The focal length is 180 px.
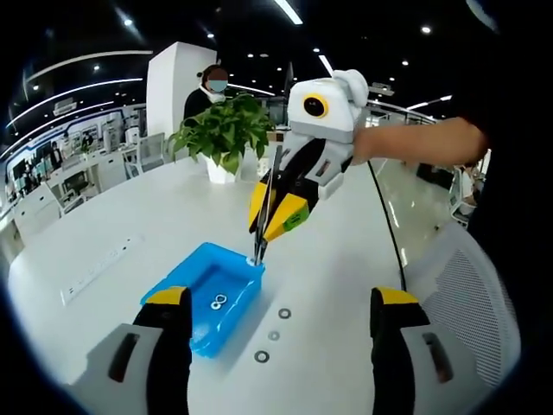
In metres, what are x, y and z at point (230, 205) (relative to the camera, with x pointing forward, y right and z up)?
(0.535, -0.149, 0.008)

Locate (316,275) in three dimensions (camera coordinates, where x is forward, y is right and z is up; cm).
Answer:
(31.3, 6.7, -12.3)

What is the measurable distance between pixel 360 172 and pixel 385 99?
18.268ft

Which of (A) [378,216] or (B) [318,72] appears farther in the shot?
(B) [318,72]

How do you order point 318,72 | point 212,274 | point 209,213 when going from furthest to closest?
point 318,72, point 209,213, point 212,274

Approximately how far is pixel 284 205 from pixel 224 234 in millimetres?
288

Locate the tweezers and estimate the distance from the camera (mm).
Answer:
(262, 227), 166 mm

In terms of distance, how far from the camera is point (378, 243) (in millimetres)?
396

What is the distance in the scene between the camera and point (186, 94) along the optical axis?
238.1cm

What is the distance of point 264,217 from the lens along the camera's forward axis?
16.8cm

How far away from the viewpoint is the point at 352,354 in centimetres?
17.5

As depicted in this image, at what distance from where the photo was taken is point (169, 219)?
17.54 inches

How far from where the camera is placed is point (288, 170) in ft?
0.62

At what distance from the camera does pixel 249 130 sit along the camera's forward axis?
1.841ft

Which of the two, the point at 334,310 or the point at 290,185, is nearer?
the point at 290,185

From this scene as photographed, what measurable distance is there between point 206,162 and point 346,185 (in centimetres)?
76.4

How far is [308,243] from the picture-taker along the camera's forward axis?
0.40 metres

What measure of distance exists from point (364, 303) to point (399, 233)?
2.02m
